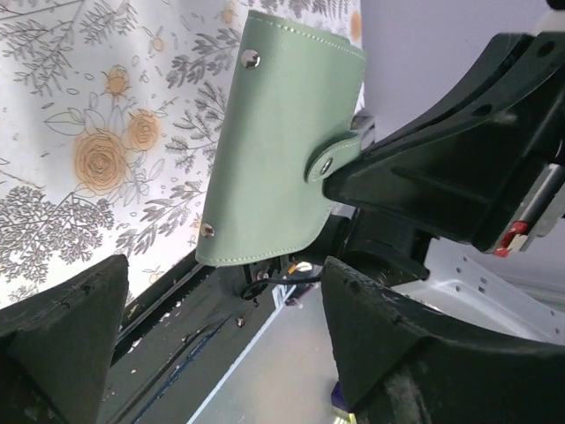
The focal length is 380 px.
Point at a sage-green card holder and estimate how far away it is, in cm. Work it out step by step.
Pixel: (288, 141)
Opposite edges: (263, 258), (315, 29)
Span in pixels = sqrt((315 - 263)^2 + (258 - 29)^2) = 235 px
Actual span: about 10.2 cm
Depth = focal length * actual span / span in pixels = 380 * 10.2 / 235 = 16.5 cm
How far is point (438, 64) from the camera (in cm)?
55.9
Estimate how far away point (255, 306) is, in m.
0.429
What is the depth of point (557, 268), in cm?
60.6
